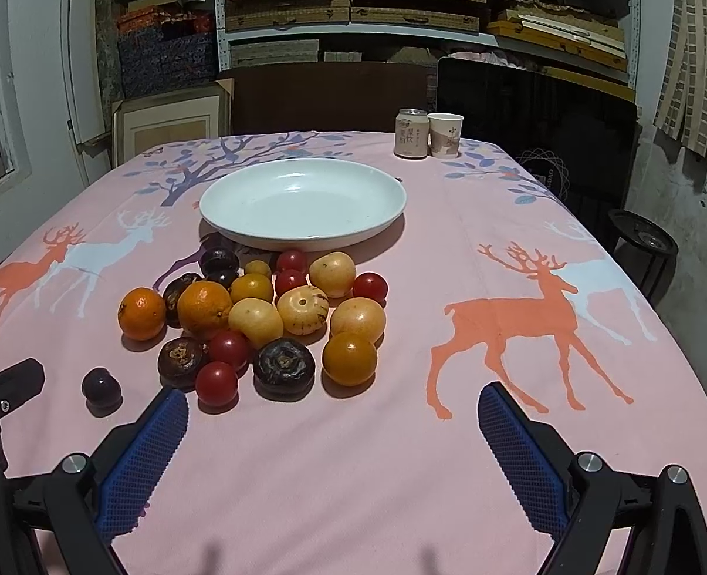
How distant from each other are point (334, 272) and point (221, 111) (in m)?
1.377

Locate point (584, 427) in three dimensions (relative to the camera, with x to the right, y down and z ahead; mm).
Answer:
(168, 101, 209)

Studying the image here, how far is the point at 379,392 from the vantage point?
245 mm

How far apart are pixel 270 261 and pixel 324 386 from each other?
0.529 feet

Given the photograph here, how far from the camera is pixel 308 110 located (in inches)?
54.41

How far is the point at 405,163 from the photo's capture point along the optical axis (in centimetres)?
63.0

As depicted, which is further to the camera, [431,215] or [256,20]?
[256,20]

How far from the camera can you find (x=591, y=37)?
3.392 feet

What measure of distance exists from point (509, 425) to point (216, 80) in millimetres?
1667

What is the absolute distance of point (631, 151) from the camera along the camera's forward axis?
124.3cm

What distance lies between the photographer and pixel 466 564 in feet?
0.475

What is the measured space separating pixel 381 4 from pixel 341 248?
1.344m

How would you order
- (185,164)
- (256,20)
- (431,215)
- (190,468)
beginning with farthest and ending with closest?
(256,20) → (185,164) → (431,215) → (190,468)

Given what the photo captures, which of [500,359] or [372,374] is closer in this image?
[372,374]

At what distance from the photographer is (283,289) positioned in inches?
11.96

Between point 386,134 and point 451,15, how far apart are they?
0.888m

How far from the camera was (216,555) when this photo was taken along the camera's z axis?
0.477 ft

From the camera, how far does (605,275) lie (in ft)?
1.142

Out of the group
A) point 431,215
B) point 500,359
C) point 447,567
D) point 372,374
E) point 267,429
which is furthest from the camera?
point 431,215

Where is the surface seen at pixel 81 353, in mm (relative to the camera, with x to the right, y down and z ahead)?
(-240, 59, 250)

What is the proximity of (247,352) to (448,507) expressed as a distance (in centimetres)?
17.2

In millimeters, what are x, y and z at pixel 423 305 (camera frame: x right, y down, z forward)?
(63, 16, 321)

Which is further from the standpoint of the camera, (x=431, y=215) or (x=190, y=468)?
(x=431, y=215)
